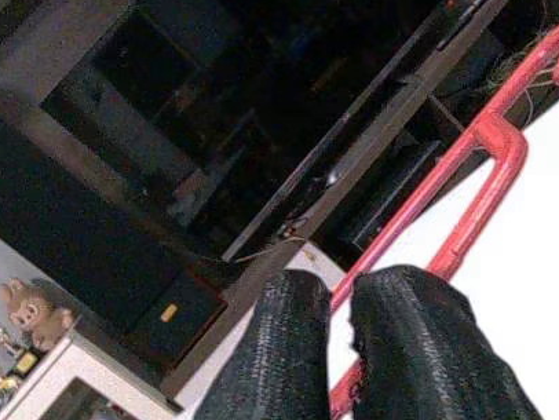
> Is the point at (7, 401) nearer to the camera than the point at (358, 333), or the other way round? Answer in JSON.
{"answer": "point at (358, 333)"}
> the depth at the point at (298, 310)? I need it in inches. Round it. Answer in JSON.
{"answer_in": 3}
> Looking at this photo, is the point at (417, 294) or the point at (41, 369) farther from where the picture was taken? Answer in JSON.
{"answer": "point at (41, 369)"}
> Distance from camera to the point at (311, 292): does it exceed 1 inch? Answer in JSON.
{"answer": true}
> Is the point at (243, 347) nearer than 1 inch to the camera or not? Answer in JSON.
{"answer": false}
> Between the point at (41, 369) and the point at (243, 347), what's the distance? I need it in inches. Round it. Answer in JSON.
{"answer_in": 57}
